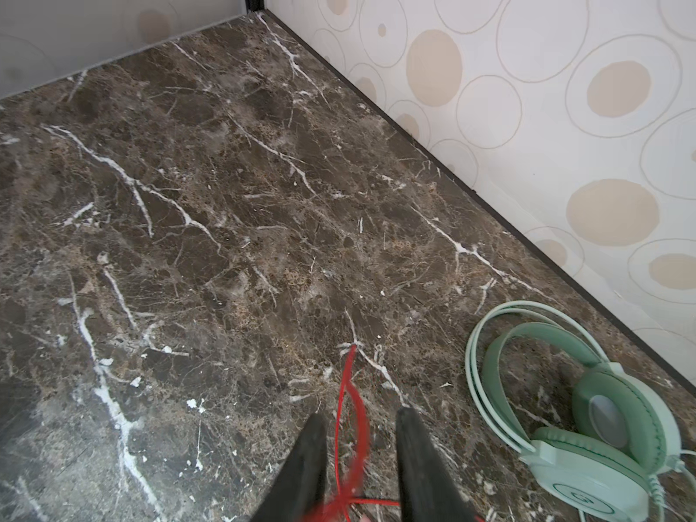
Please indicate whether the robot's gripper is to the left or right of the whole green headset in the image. left
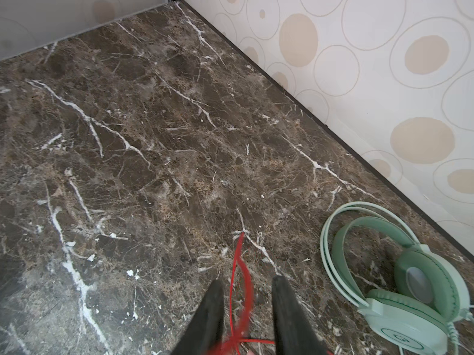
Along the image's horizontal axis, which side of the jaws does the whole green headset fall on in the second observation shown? right
